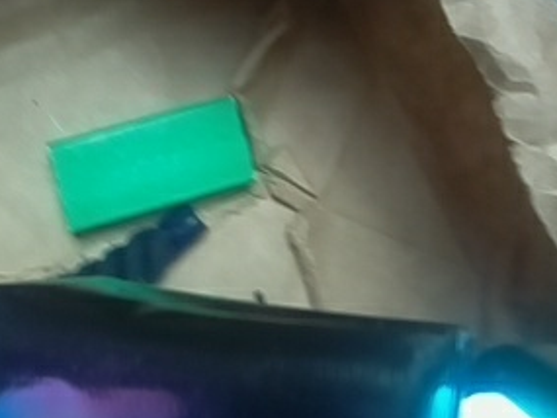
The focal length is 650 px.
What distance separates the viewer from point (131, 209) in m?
0.195

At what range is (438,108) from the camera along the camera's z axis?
22.4cm

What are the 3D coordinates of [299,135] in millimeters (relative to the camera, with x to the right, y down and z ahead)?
(8, -25, 222)

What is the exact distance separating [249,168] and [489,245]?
0.085 meters

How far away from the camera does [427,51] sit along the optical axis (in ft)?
0.716

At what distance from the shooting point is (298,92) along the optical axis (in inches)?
8.75

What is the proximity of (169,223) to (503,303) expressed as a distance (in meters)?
0.112

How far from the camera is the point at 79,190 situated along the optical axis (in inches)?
7.53

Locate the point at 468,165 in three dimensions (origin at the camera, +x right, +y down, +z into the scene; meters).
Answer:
(0.064, -0.015, 0.227)

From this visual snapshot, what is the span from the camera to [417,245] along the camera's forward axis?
0.228 m

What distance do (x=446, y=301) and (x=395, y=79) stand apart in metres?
0.077

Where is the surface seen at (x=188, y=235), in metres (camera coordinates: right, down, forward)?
(-0.028, 0.009, 0.206)

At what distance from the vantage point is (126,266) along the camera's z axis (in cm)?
19.5

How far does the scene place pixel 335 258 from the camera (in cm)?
22.2

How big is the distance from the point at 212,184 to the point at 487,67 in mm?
98

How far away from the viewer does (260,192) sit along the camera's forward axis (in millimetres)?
218

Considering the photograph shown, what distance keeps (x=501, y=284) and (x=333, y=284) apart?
0.178 feet

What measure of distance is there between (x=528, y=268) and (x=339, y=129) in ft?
0.244
